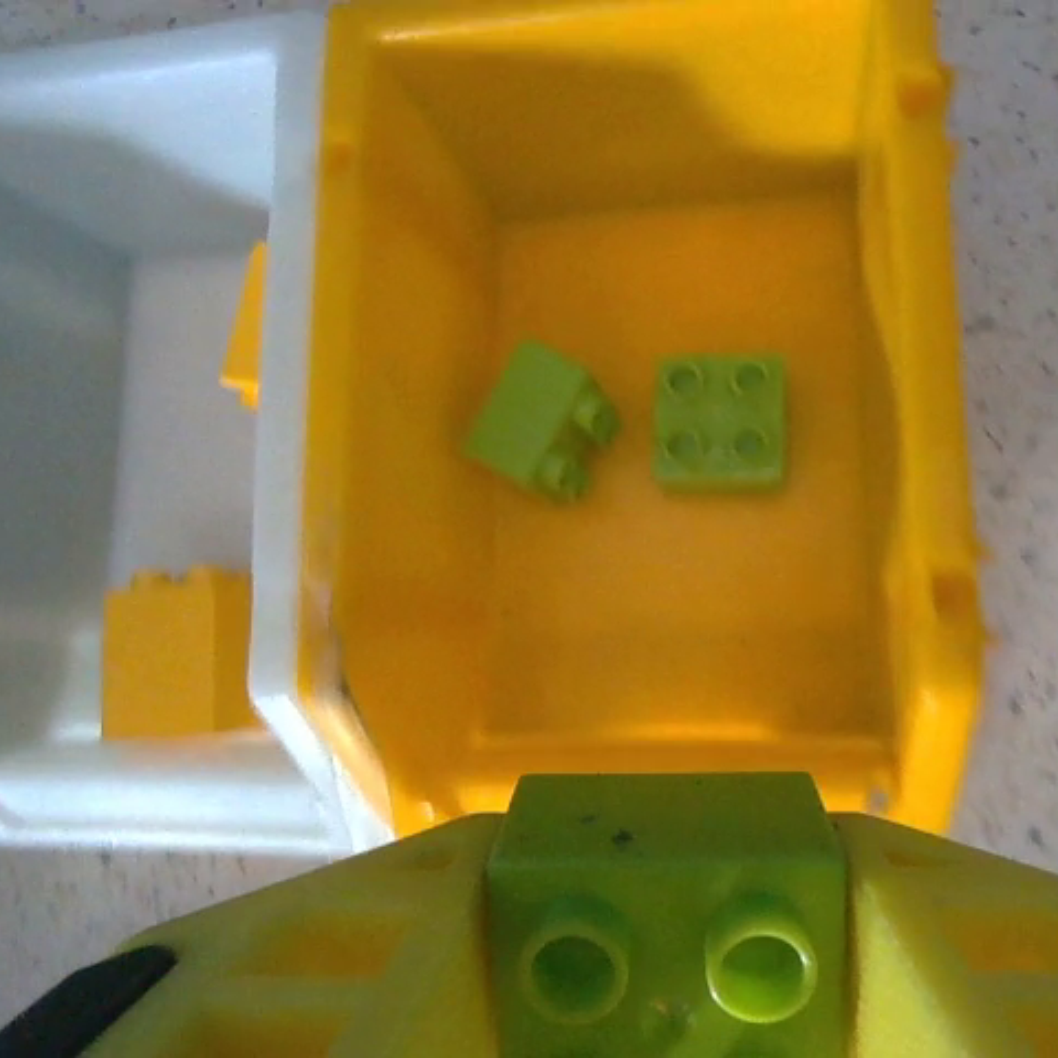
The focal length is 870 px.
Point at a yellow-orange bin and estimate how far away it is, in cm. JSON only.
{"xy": [629, 186], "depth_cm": 22.4}
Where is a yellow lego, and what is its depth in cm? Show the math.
Position in the image: (177, 629)
Endpoints: (172, 577), (180, 736)
Apparent size = √((180 − 172)² + (736 − 577)²) = 159 px
True size ≈ 3.9 cm
Distance = focal length × true size / apparent size = 870 × 3.9 / 159 = 21.3 cm
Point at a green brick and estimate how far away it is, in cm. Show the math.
Position in the image: (666, 909)
Endpoints: (490, 915), (845, 915)
Apparent size = 845 − 490 = 355 px
True size ≈ 3.1 cm
Distance = focal length × true size / apparent size = 870 × 3.1 / 355 = 7.6 cm
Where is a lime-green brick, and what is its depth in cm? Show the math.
Position in the image: (545, 417)
Endpoints: (515, 482), (579, 367)
Apparent size = √((579 − 515)² + (482 − 367)²) = 132 px
True size ≈ 3.1 cm
Distance = focal length × true size / apparent size = 870 × 3.1 / 132 = 20.4 cm
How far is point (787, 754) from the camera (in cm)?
18.5
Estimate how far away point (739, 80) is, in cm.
18.3
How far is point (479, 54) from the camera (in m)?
0.174
